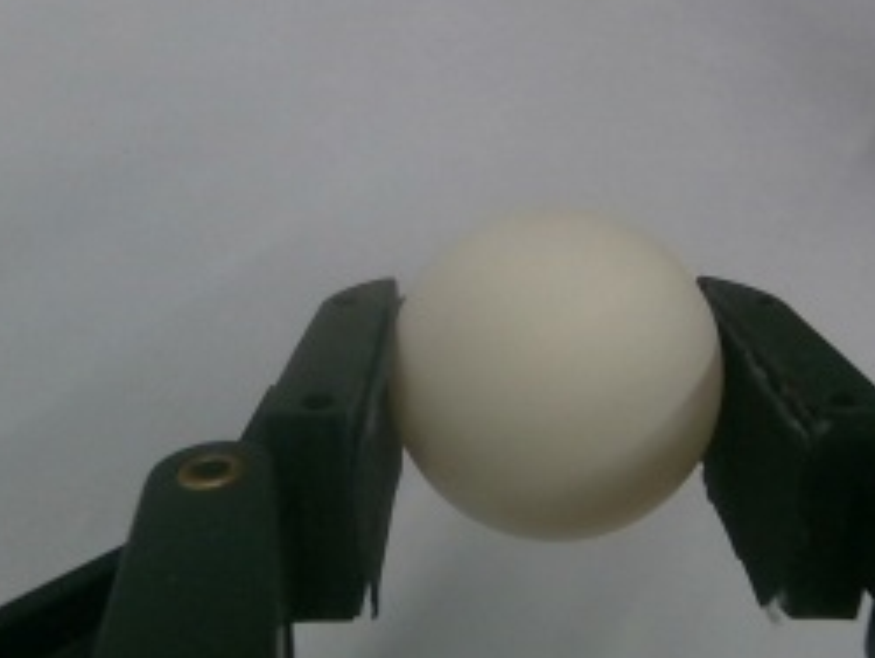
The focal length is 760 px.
How wide do my fingers need to spread to hold the ball in centimetres? Format: JSON

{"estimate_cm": 3.3}

In this picture, how far from the camera is the ball in centimetres? Format: JSON

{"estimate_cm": 7.0}

